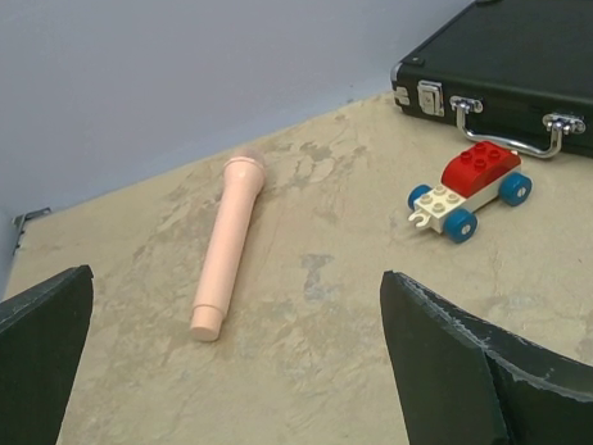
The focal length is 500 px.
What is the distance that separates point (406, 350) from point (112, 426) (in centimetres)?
34.9

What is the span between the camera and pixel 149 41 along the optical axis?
0.587m

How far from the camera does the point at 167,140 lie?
26.39 inches

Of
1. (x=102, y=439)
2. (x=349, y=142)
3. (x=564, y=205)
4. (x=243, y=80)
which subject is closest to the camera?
(x=102, y=439)

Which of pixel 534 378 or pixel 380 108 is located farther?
pixel 380 108

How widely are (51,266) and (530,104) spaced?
54.2 centimetres

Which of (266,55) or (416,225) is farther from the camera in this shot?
(266,55)

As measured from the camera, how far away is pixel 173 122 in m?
0.657

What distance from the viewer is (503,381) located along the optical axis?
0.079m

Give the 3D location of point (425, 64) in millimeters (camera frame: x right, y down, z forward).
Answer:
(142, -175, 556)

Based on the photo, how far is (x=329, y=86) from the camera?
673 mm

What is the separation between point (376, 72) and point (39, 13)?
0.426 metres

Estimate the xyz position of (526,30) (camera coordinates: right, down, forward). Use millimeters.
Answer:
(251, -210, 549)

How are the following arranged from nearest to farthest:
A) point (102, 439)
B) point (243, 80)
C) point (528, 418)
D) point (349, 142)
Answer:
point (528, 418) < point (102, 439) < point (349, 142) < point (243, 80)

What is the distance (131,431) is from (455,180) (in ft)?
1.117

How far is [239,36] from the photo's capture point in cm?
60.7

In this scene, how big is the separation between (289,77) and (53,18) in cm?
29.5

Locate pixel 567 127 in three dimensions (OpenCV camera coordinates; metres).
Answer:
(0.239, -0.084, 0.451)

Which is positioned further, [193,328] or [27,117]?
[27,117]

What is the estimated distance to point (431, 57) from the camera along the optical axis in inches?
22.22

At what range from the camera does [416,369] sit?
0.390ft

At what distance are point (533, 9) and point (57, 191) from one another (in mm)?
651

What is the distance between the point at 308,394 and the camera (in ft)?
1.237
